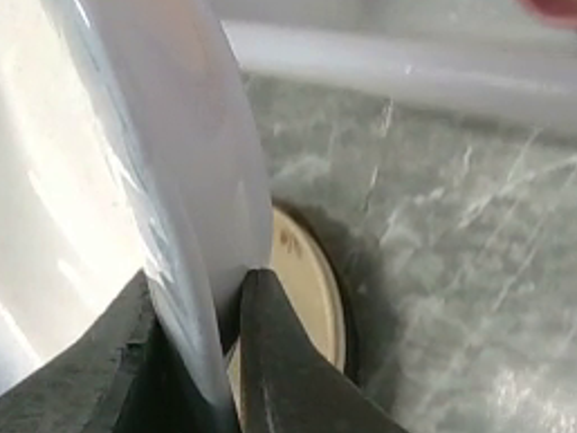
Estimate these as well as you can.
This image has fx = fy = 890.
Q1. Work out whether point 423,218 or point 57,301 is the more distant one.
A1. Point 423,218

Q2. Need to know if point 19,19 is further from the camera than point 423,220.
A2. No

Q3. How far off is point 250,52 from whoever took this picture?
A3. 325mm

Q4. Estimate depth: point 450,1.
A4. 411mm

